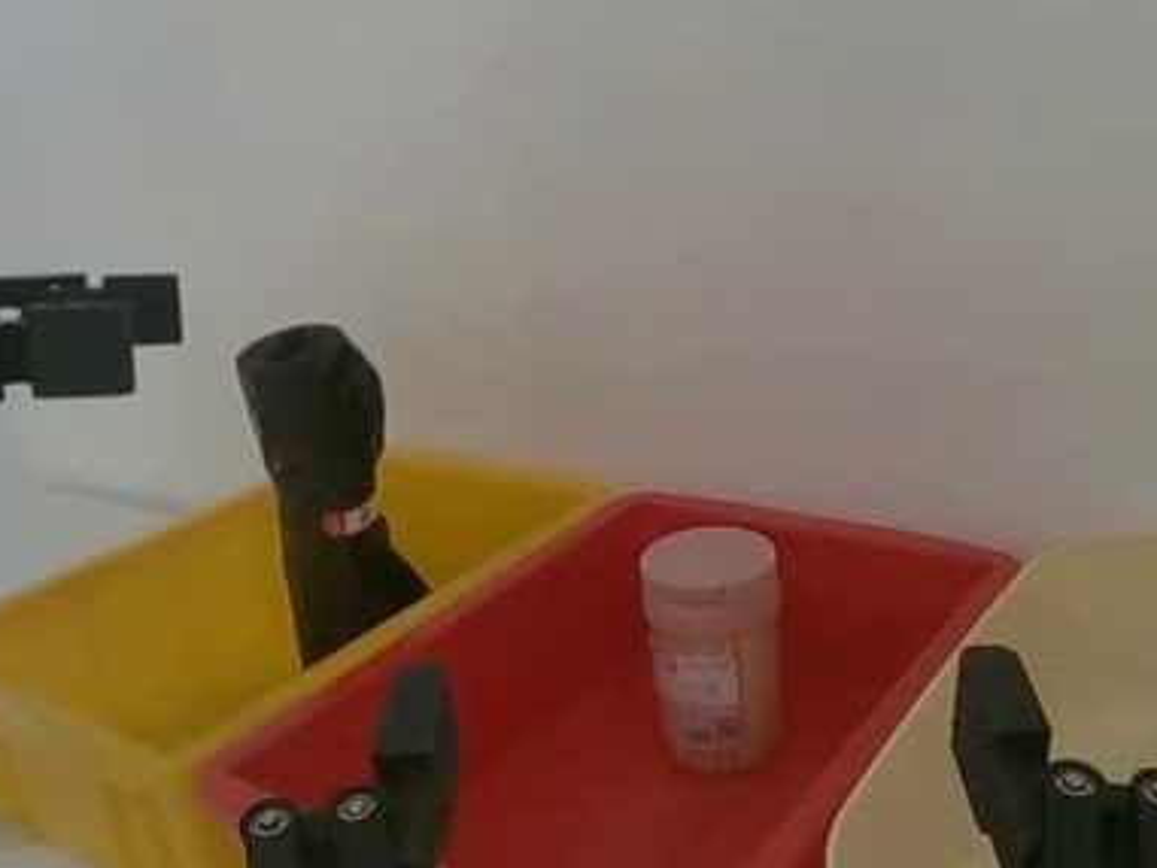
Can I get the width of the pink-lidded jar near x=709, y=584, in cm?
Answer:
Something like 4.4 centimeters.
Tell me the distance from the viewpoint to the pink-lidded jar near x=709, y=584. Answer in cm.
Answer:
Close to 41.9 centimeters.
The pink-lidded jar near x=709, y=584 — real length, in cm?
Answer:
It comes to about 8.9 centimeters.
